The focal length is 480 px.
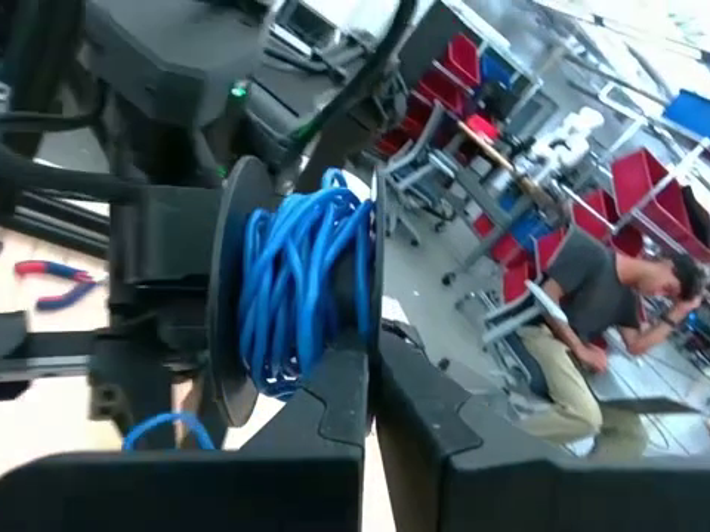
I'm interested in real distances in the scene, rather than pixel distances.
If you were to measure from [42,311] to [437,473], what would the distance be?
0.563 metres

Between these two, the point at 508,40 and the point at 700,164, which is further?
the point at 508,40

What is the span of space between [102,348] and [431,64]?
4.874m

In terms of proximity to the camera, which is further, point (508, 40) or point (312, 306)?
point (508, 40)

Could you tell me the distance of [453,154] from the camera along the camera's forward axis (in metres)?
4.170

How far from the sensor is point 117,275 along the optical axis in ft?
0.634

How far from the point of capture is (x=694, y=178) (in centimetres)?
315.7

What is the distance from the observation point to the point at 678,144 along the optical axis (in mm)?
2996

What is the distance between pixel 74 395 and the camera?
45.4 centimetres

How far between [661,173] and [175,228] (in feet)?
11.147

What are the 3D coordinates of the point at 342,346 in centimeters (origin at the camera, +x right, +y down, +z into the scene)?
(-0.3, 1.6, 9.4)

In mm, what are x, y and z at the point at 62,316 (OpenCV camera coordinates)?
(-327, 57, 513)

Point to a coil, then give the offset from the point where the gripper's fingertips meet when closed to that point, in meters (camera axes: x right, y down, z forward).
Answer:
(299, 288), offset (-0.017, -0.014, 0.003)

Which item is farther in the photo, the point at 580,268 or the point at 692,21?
the point at 692,21

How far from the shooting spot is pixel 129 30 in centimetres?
16.8

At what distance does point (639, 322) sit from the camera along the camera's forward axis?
8.030ft

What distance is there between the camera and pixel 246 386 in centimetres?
12.9
